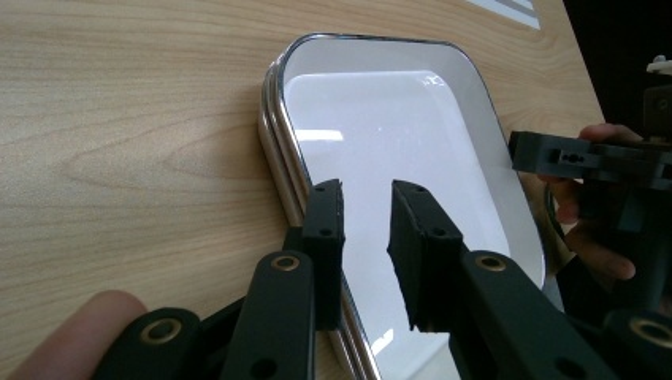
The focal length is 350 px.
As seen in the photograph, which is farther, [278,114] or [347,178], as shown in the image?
[347,178]

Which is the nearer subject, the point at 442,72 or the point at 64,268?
the point at 64,268

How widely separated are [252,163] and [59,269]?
69 mm

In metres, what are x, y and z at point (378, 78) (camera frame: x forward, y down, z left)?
(0.187, -0.061, -0.023)

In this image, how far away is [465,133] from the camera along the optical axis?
220 millimetres

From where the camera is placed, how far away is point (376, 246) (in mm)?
161

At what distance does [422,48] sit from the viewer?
18.3 centimetres

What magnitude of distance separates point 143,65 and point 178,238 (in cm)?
6.1

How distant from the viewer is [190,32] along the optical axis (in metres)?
0.133

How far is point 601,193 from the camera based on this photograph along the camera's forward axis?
8.99 inches

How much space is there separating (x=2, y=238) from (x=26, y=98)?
39mm

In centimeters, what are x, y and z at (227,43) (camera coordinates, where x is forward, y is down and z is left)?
(14.2, -6.1, 4.5)

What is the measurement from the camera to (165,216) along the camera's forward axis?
0.368ft

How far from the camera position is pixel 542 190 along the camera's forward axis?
311 mm

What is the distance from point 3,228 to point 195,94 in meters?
0.069

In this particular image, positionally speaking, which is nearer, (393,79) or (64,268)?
(64,268)

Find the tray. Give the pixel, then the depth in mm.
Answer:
(381, 103), 185 mm

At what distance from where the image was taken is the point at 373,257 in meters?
0.158
